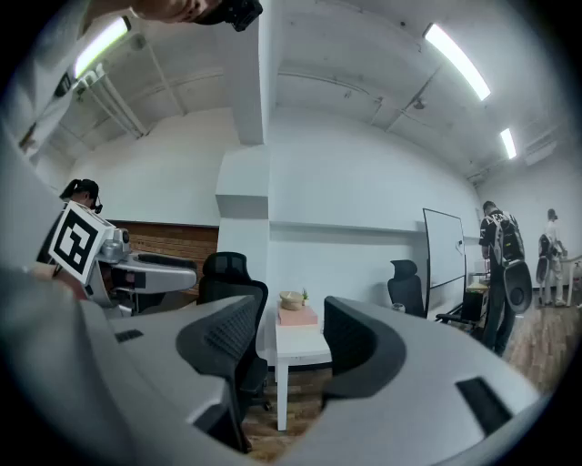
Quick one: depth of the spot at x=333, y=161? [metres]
Maybe 1.305 metres.

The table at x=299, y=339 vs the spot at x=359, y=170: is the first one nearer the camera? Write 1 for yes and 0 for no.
1

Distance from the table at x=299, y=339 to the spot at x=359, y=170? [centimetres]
Close to 155.3 centimetres.

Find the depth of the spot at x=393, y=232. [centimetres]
Approximately 134.6 centimetres.

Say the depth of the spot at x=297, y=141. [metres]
Roughly 1.320 metres.

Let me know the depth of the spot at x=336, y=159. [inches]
That's 51.8 inches.

